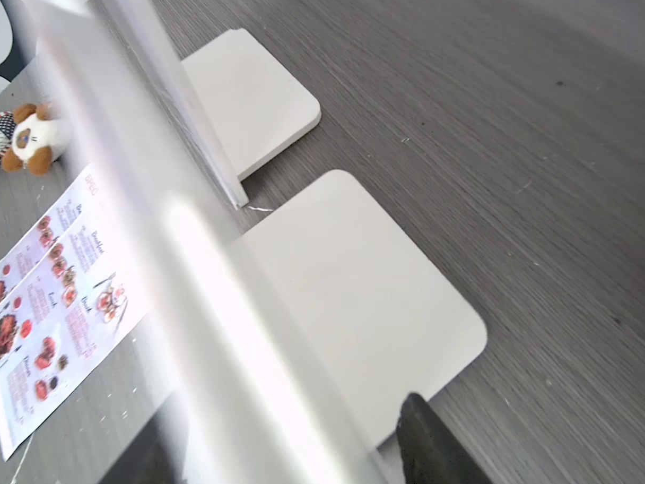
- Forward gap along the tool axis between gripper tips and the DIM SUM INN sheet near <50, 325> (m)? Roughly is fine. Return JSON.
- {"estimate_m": 0.19}
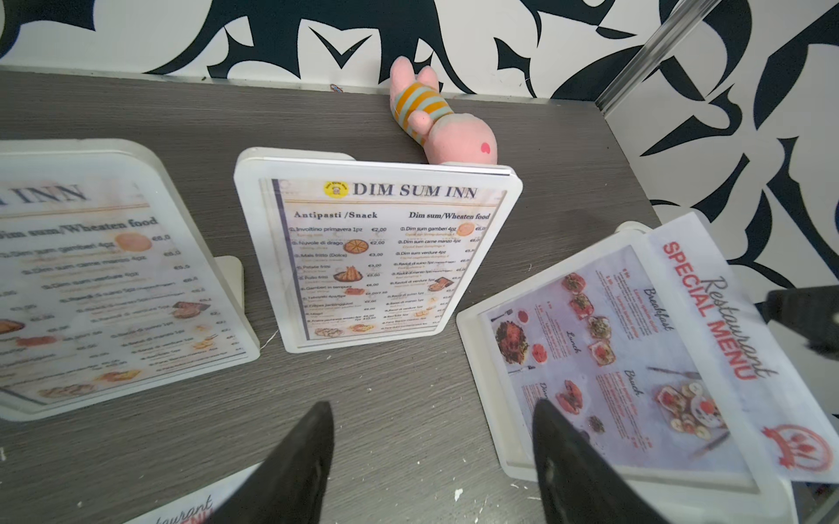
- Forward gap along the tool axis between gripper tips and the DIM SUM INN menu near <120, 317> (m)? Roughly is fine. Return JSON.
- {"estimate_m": 0.09}
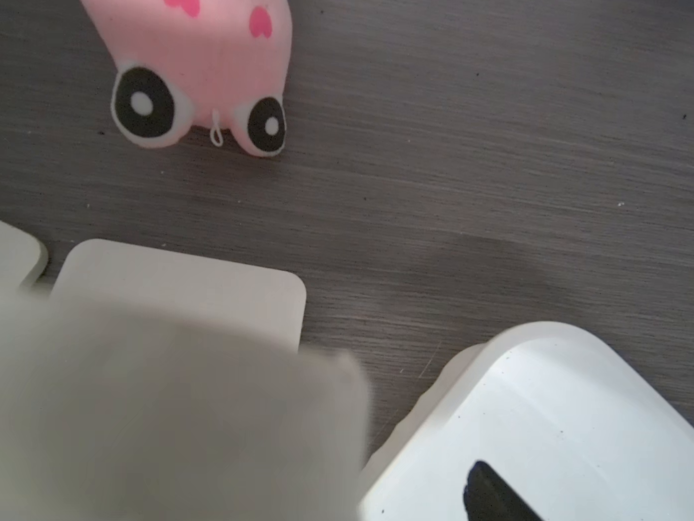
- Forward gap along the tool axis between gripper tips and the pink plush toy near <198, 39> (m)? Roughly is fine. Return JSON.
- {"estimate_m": 0.13}
